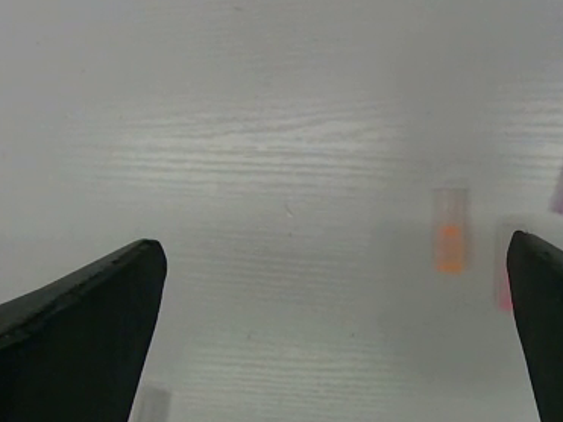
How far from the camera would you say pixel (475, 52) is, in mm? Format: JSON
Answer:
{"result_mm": 266}
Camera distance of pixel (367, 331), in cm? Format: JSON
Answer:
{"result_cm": 29}
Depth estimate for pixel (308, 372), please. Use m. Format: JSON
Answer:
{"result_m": 0.30}
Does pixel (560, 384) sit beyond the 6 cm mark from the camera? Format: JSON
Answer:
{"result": true}
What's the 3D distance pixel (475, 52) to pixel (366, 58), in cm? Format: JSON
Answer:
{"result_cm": 5}
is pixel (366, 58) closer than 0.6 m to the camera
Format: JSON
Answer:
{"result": true}
